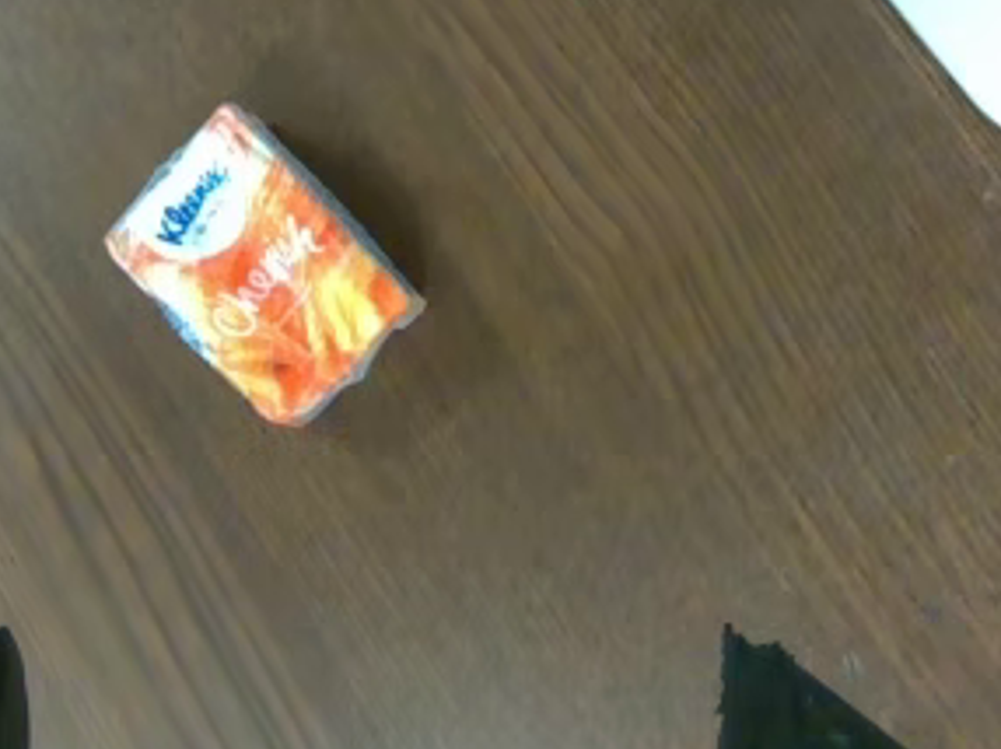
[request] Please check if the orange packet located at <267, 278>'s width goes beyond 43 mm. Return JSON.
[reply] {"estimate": true}
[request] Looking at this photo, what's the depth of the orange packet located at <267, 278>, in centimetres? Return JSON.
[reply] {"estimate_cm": 30.2}
